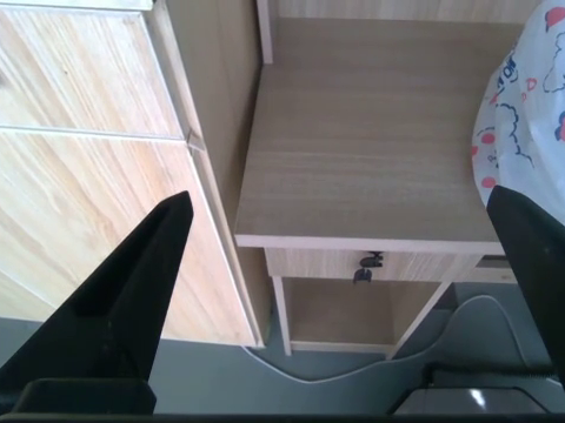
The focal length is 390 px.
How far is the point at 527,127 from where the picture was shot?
1.405 ft

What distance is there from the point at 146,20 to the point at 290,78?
0.353 m

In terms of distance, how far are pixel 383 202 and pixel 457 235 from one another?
9.5 cm

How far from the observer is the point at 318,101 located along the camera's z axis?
1.961 ft

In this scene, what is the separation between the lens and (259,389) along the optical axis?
101.7cm

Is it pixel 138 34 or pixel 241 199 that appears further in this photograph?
pixel 241 199

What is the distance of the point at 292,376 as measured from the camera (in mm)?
1032

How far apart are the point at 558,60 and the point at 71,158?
0.526 m

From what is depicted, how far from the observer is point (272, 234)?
0.466 meters

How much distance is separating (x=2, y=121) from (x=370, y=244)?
41.4 cm

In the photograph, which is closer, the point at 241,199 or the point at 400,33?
the point at 241,199

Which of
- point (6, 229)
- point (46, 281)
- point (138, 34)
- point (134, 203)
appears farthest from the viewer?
point (46, 281)

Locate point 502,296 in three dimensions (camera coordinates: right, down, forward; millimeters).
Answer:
(653, 255, 1136)

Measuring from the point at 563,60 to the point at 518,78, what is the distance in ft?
0.169

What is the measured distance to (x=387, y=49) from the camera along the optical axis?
2.205 ft

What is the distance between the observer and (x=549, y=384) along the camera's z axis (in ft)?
3.262

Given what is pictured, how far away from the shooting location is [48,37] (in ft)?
1.072

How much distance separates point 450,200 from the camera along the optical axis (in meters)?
0.483

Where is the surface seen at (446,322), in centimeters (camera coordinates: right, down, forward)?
(46.9, 32.0, 109.9)

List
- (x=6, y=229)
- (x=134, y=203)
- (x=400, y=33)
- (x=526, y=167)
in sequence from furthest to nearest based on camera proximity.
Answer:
(x=400, y=33), (x=6, y=229), (x=134, y=203), (x=526, y=167)

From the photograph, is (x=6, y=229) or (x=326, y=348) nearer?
(x=6, y=229)

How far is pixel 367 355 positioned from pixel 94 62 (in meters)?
0.965

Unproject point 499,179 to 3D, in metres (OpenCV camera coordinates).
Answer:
(0.255, -0.038, 0.453)
